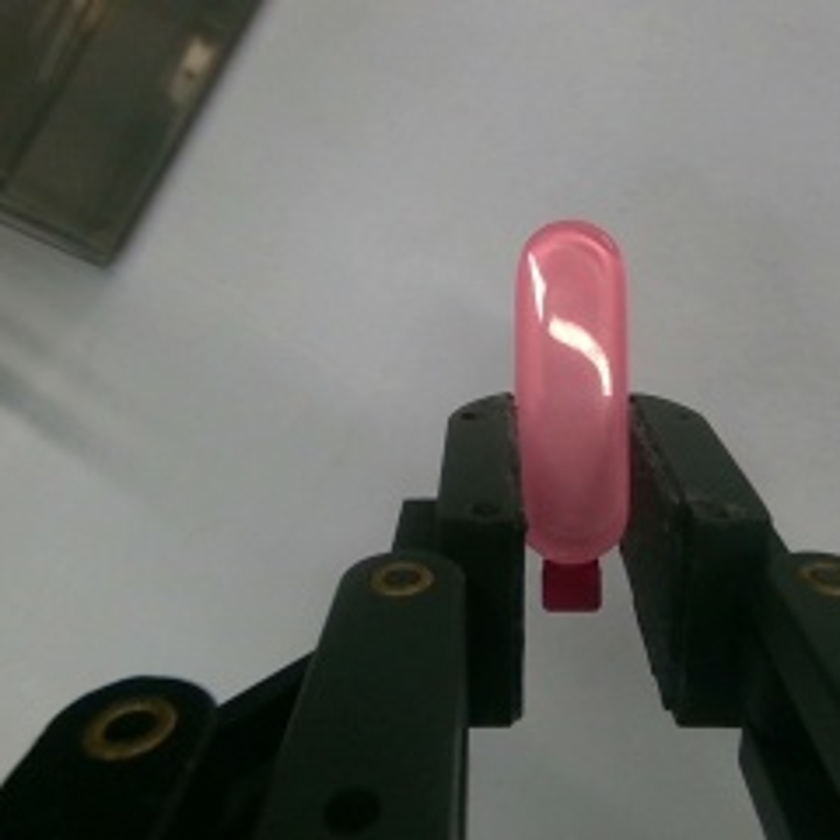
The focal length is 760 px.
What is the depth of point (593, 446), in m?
0.089
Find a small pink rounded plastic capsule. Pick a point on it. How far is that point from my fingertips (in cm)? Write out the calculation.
Where the fingertips would meet: pixel (569, 463), depth ≈ 11.2 cm
Small pink rounded plastic capsule: pixel (568, 271), depth ≈ 8.7 cm
Forward = object depth - fingertip depth = 8.7 - 11.2 = -2.5 cm
Right of the fingertips ≈ -0.2 cm
Down from the fingertips ≈ -2.3 cm
Total distance = sqrt(forward^2 + right^2 + down^2) = sqrt((-2.5)^2 + (-0.2)^2 + (-2.3)^2) = 3.4 cm
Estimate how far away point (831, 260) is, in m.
0.146
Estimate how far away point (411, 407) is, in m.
0.158
